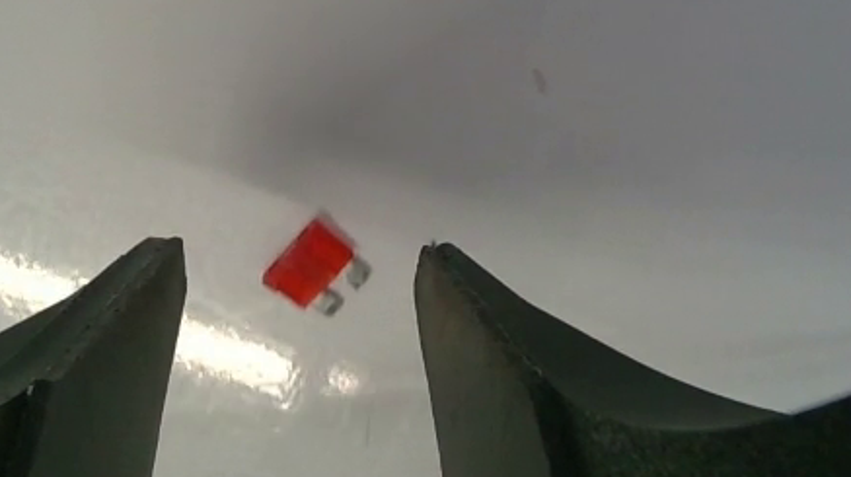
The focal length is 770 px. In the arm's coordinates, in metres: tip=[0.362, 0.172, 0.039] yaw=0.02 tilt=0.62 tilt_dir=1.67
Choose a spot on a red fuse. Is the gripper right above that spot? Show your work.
Red fuse: pixel (304, 271)
Where the gripper would land: (293, 219)
Offset right in the picture ≈ 0.003 m
Offset up in the picture ≈ -0.013 m
Picture right, in the arm's axes = (cos(yaw), sin(yaw)) = (cos(0.02), sin(0.02)) = (1.000, 0.020)
Picture up, in the arm's axes = (-sin(yaw), cos(yaw)) = (-0.020, 1.000)
Move = offset right * picture right + offset up * picture up = 0.003 * (1.000, 0.020) + (-0.013) * (-0.020, 1.000) = (0.003, -0.013) m
Target = tip + move = (0.362, 0.172) + (0.003, -0.013) = (0.365, 0.159) m
Distance to move = sqrt(0.003^2 + (-0.013)^2) = 0.013 m
Lined up (within 0.02 m)? 0.013 < 0.02, so yes
